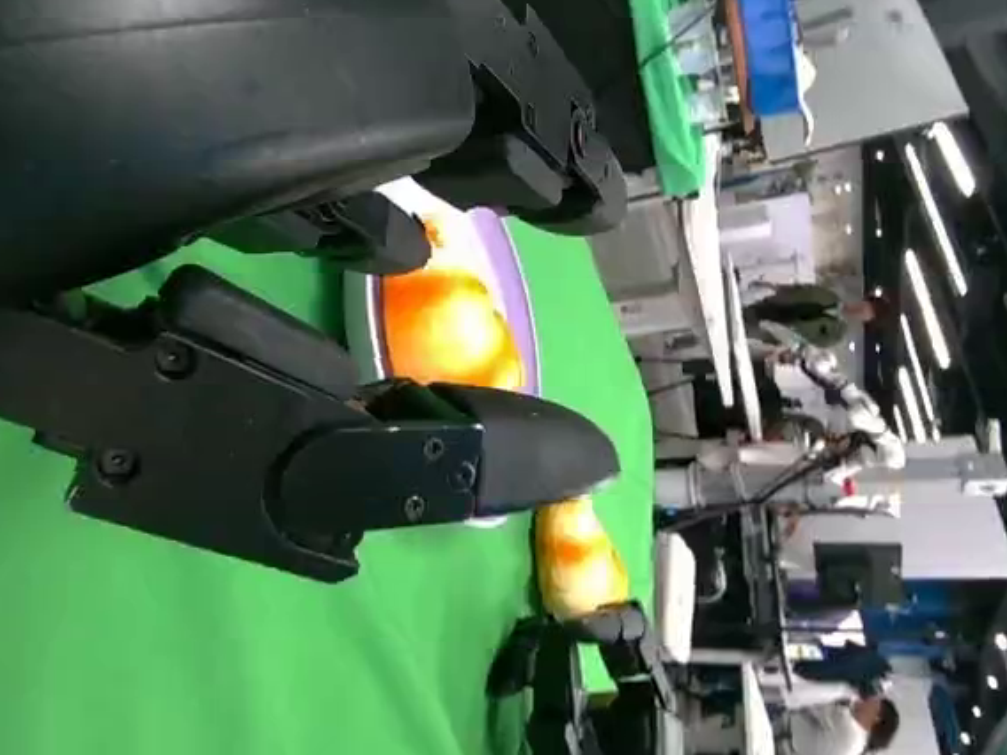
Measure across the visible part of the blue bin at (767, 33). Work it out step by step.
Actual size ≈ 6.9 cm
Endpoints: (745, 37), (792, 30)
Size in the image = sqrt((792 - 745)^2 + (37 - 30)^2) = 48 px
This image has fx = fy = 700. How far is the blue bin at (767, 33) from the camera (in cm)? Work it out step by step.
Distance from the camera = focal length * actual size / size in the image = 700 * 6.9 / 48 = 100.6 cm
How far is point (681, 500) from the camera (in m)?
2.75
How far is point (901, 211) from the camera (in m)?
5.37
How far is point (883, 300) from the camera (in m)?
5.29
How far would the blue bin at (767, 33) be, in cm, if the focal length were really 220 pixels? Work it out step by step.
Distance from the camera = focal length * actual size / size in the image = 220 * 6.9 / 48 = 31.6 cm
